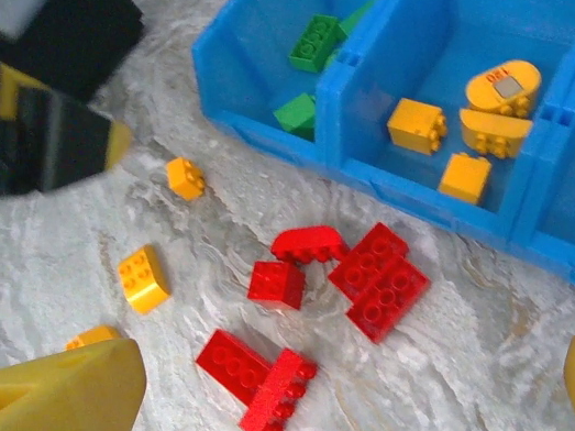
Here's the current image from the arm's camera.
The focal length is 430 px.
Which piece, left or right, would the stray orange brick @ (187, 183) land in if the picture were sliced top to bottom at a point between the stray orange brick @ (187, 183) and the red lego @ (379, 244)?
Left
If the stray orange brick @ (187, 183) were moved halfway toward the small green plastic brick @ (309, 56), would it then be left of the small green plastic brick @ (309, 56) in the camera's view?
Yes
